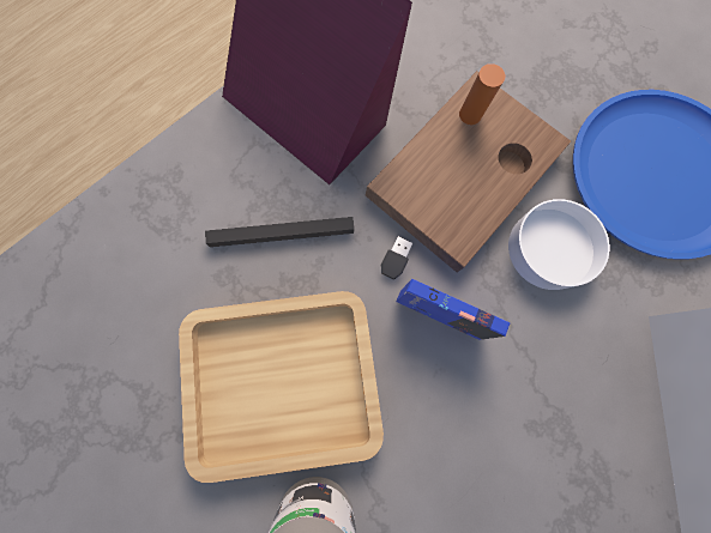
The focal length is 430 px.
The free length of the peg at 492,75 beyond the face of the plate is 4.6 cm.
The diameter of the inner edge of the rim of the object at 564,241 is 6.0 cm.
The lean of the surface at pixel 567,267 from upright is 90 deg.
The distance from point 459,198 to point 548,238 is 7.3 cm.
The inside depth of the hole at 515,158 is 1.3 cm.
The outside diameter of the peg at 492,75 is 1.7 cm.
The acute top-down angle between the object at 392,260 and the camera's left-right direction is 64 deg.
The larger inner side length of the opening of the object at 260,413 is 10.6 cm.
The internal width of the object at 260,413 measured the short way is 8.9 cm.
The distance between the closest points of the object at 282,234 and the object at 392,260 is 2.8 cm.
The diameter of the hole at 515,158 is 2.5 cm.
